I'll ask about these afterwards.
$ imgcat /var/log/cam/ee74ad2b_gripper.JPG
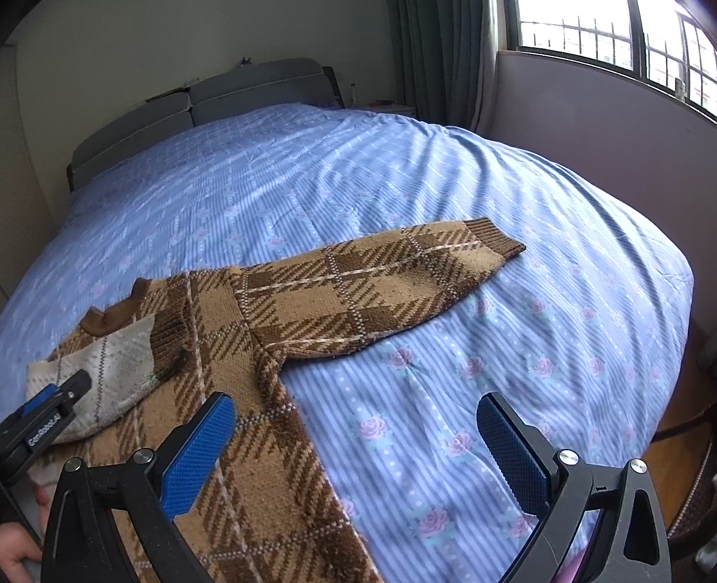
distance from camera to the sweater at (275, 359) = 220 mm
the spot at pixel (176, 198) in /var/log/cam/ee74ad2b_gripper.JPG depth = 555 mm
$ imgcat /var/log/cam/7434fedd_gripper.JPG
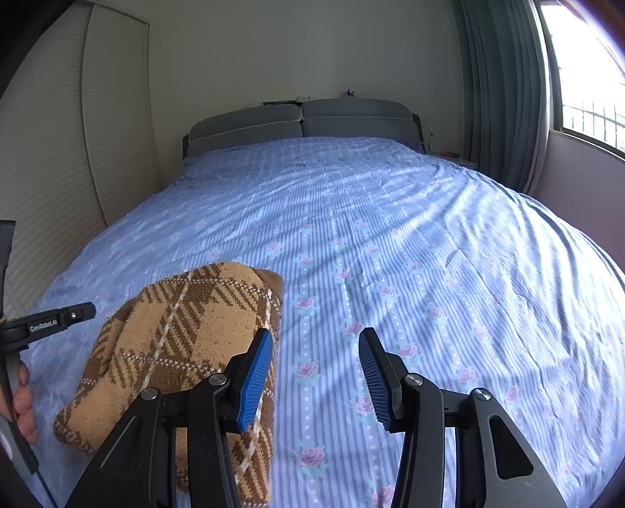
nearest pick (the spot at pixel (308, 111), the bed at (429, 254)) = the bed at (429, 254)
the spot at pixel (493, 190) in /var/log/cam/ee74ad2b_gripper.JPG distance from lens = 429 mm
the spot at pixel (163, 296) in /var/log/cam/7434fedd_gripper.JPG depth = 216 mm
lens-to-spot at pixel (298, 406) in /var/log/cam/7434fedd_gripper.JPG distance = 192 mm
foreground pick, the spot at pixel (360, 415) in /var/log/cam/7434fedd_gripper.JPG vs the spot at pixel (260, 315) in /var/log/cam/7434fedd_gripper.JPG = the spot at pixel (360, 415) in /var/log/cam/7434fedd_gripper.JPG
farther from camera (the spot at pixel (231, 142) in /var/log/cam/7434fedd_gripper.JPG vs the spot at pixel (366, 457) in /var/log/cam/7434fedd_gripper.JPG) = the spot at pixel (231, 142) in /var/log/cam/7434fedd_gripper.JPG
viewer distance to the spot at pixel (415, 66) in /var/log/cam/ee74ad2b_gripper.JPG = 1615 mm
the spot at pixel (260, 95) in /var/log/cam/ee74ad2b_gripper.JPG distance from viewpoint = 1422 mm
